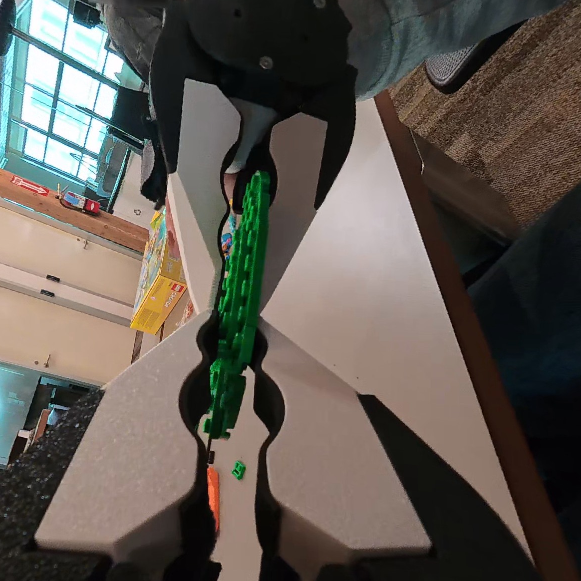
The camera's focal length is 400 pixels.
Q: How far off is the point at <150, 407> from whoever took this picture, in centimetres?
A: Its depth is about 8.4cm.
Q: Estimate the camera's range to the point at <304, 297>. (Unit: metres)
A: 0.397m from the camera.
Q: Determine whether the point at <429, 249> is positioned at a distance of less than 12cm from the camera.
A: no
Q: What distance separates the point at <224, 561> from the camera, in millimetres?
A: Roughly 334mm from the viewpoint.
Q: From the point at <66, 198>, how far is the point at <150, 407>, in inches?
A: ~162.5in
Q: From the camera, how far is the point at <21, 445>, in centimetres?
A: 177.6cm.
